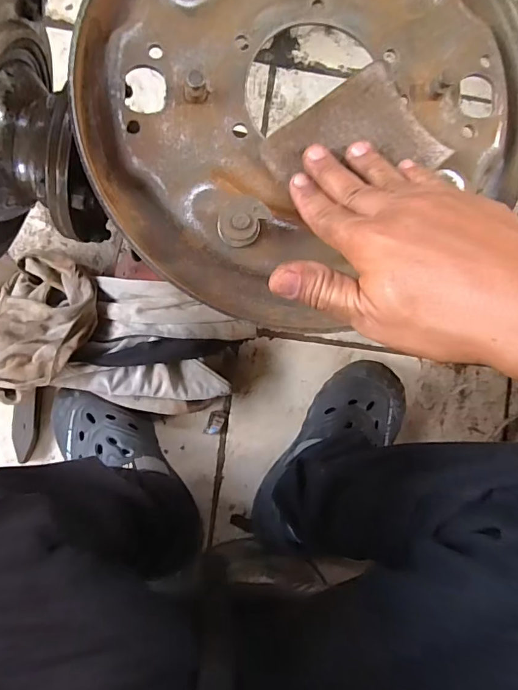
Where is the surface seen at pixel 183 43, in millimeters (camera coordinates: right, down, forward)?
(-48, -190, 270)

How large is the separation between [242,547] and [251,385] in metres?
0.219

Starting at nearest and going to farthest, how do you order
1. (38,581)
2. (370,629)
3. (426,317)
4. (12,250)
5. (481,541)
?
1. (426,317)
2. (38,581)
3. (481,541)
4. (370,629)
5. (12,250)

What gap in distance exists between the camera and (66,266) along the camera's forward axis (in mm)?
538

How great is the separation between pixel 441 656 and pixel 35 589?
0.242m

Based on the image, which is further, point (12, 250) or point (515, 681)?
point (12, 250)

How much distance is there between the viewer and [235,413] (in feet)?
2.121

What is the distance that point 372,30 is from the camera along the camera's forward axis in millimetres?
287

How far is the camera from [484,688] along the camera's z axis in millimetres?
269

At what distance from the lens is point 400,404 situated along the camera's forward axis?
0.618m

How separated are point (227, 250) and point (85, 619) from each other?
0.234 meters

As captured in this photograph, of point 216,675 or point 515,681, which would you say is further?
point 216,675

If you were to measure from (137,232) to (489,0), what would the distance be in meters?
0.294

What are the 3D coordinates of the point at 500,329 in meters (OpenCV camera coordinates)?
(0.097, -0.007, 0.187)

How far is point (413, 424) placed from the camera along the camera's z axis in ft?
2.201

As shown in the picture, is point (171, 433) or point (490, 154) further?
point (171, 433)

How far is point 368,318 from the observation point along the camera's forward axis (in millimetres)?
223

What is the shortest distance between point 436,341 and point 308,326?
103 millimetres

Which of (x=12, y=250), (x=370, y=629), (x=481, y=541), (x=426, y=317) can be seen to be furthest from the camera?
(x=12, y=250)

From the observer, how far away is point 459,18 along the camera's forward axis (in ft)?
0.970

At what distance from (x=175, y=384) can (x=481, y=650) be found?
38.9 cm

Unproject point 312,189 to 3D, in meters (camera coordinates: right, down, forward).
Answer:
(0.032, -0.095, 0.271)

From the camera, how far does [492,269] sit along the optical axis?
7.42 inches
